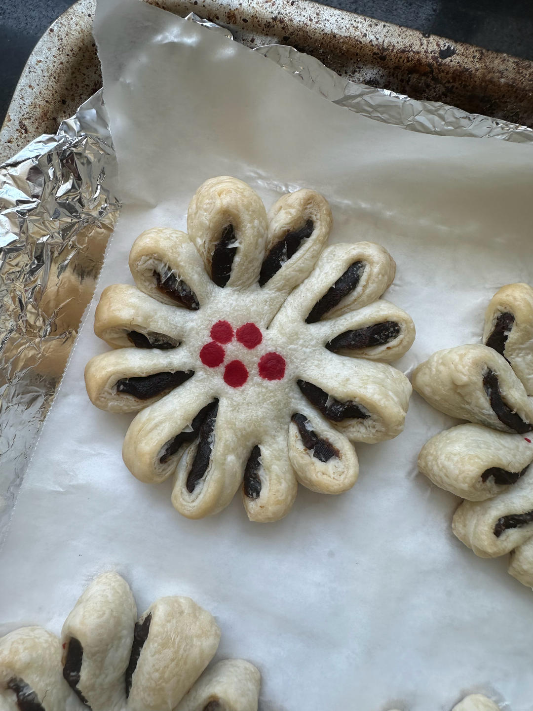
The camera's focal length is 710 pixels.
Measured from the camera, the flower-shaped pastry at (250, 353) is twenty centimetres away.
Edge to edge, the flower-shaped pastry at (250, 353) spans nine centimetres.
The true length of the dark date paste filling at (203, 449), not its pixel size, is three centimetres.
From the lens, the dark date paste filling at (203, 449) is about twenty centimetres away.
